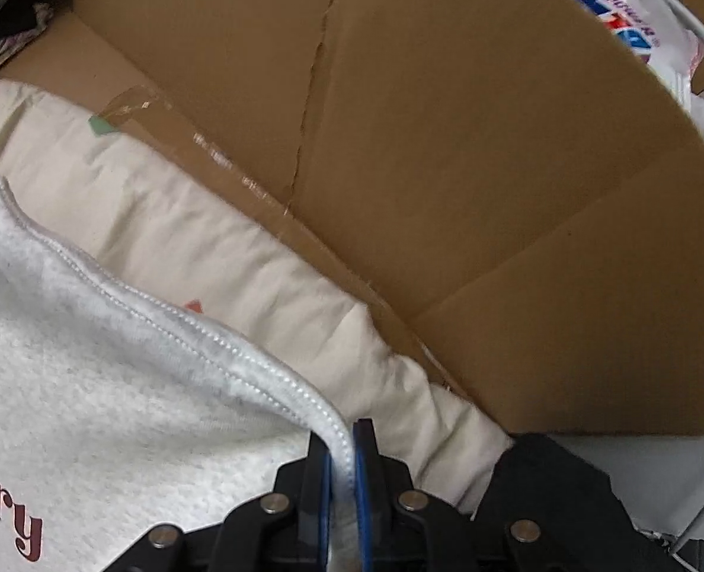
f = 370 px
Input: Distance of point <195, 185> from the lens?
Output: Around 21.8 centimeters.
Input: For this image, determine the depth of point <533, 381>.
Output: Around 20.4 centimeters.
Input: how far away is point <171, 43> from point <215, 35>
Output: Around 9.0 centimeters.
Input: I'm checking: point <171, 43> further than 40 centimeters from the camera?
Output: No.
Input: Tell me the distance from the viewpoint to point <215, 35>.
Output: Around 21.6 centimeters.
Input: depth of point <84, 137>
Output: Around 21.1 centimeters.
